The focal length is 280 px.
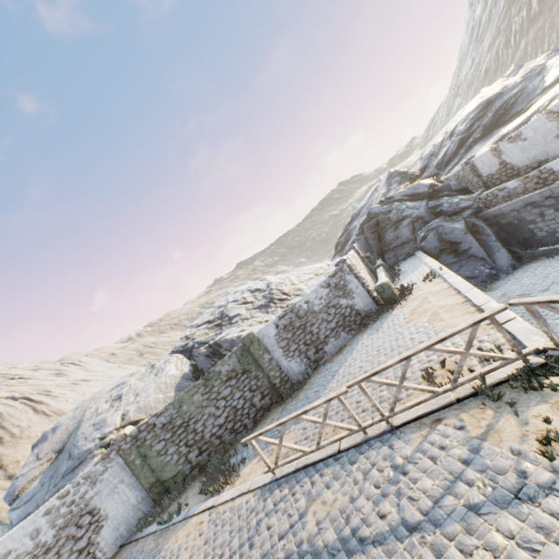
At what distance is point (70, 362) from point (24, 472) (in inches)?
2633

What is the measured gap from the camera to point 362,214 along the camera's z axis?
29641mm

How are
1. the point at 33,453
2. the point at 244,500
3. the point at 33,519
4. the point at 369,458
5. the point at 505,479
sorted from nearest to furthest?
the point at 505,479 < the point at 369,458 < the point at 244,500 < the point at 33,519 < the point at 33,453

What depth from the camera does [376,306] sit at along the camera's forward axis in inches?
542

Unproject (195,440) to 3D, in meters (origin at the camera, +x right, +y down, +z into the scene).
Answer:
(-3.46, 6.61, 11.46)

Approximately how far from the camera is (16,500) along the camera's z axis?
12617 mm

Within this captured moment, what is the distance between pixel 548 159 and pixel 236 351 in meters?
17.5

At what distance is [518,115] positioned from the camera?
21.9 m

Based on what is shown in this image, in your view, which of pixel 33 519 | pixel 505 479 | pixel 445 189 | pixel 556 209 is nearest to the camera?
pixel 505 479

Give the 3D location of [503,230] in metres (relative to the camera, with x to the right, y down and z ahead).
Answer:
(13.36, -2.94, 16.67)

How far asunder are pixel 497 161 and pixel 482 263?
5.76 meters

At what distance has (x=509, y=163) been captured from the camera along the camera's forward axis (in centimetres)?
1521

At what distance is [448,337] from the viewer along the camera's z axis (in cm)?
544

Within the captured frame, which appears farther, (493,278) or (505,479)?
(493,278)

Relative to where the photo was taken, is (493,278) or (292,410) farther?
(493,278)

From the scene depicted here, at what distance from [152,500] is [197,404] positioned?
3779mm

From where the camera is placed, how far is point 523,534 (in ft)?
10.5

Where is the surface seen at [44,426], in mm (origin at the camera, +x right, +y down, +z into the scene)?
(-25647, 16035, 30453)

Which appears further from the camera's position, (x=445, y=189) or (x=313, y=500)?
(x=445, y=189)

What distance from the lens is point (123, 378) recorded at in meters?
17.7

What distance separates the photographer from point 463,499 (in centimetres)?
393

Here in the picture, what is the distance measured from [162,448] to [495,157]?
22055 mm

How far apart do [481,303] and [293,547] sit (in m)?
7.41
